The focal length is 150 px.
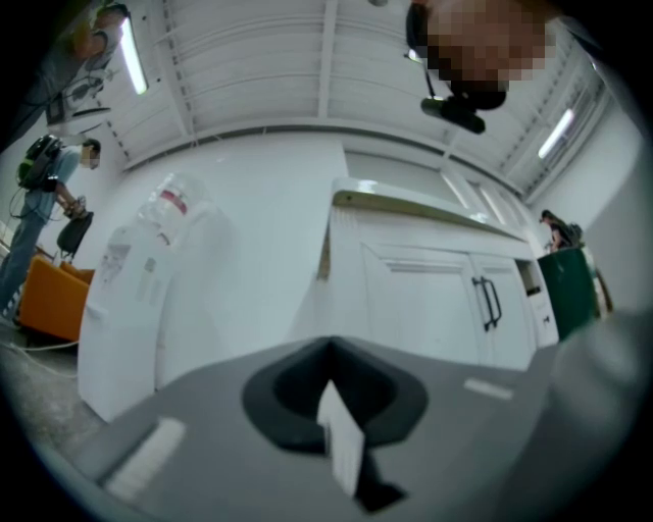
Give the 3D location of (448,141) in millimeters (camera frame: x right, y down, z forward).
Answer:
(1780, -1784, 1566)

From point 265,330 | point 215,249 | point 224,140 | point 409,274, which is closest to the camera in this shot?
point 409,274

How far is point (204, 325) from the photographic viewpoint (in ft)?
1.942

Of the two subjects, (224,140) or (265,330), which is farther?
(224,140)

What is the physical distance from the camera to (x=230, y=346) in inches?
22.51

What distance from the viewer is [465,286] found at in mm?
261

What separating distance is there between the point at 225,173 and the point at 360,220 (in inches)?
56.80

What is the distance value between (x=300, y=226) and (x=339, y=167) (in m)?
0.768

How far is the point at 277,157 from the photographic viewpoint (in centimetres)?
125.5

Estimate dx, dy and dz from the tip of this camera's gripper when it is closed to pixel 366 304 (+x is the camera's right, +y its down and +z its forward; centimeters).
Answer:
(5.0, 1.1, 11.3)

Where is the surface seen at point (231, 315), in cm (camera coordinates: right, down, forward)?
(-45.5, 25.5, 63.2)

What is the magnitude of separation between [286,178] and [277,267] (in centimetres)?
76.5

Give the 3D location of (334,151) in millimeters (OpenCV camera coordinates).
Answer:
(64, -1141, 1390)

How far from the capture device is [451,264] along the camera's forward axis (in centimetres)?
27.9

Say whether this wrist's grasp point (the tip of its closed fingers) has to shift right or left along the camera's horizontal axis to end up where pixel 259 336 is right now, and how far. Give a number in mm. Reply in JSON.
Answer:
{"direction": "left", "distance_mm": 309}

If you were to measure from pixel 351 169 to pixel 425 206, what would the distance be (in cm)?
149.2

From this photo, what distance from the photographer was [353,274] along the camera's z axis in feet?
0.794

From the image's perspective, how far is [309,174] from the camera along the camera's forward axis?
3.773 ft

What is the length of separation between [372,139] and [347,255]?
7.046 feet

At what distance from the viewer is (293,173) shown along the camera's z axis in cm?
114.0

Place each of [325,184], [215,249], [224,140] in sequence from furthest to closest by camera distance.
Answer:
1. [224,140]
2. [325,184]
3. [215,249]

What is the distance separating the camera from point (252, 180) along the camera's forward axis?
1071 millimetres

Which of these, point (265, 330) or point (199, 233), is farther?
point (199, 233)

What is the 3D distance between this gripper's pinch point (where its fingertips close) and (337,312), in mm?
104

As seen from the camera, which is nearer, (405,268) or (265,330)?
(405,268)

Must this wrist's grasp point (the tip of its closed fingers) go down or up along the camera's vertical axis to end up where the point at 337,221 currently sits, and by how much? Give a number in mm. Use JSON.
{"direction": "up", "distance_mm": 130}

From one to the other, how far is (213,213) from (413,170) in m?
2.265
